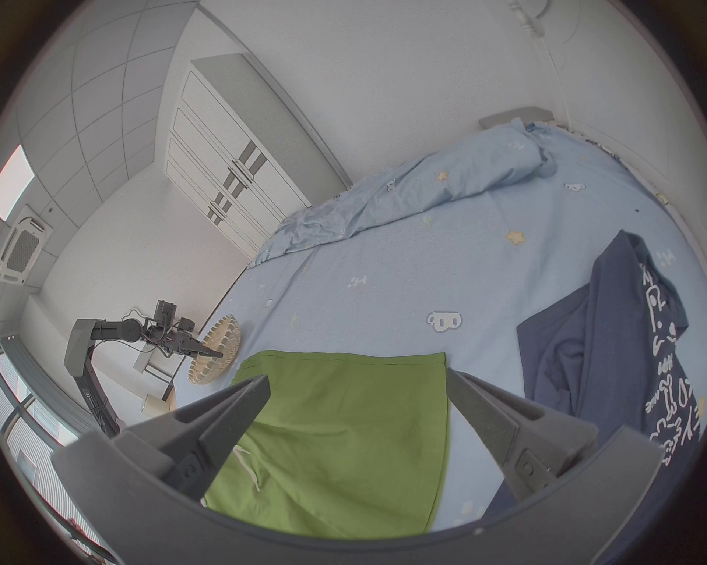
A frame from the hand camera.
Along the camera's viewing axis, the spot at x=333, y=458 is 19 centimetres out.
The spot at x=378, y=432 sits 19 centimetres from the camera.
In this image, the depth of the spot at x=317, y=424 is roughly 23 centimetres.
